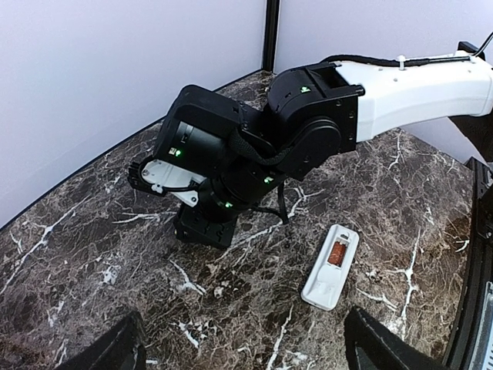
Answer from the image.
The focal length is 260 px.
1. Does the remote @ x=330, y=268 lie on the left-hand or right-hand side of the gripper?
right
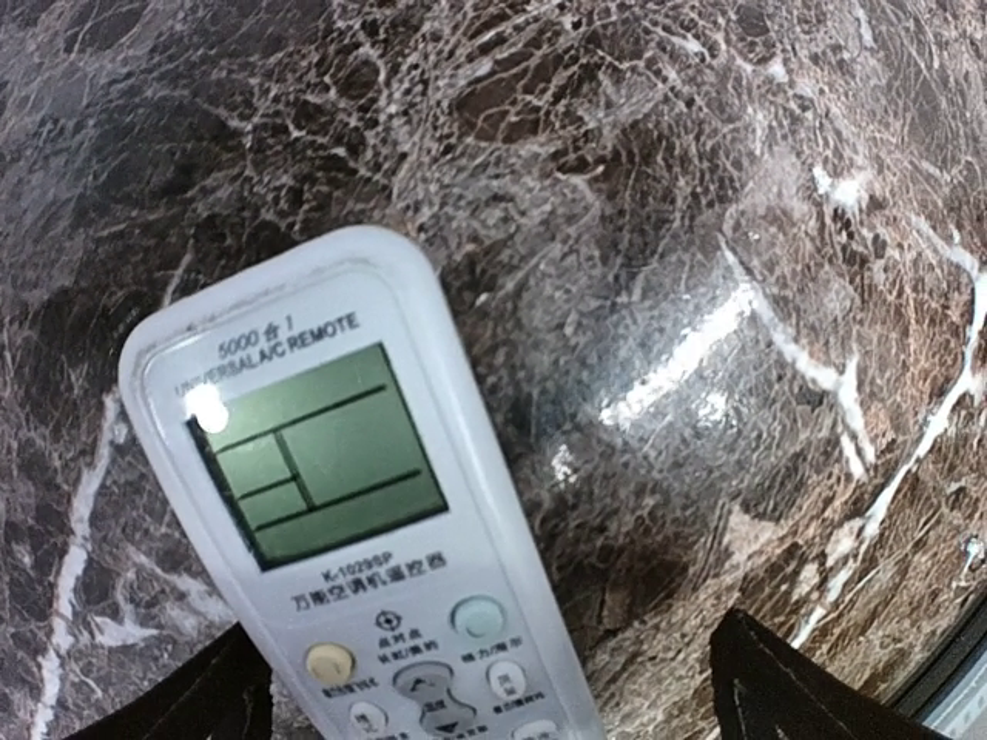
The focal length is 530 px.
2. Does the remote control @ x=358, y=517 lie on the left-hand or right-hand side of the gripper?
left
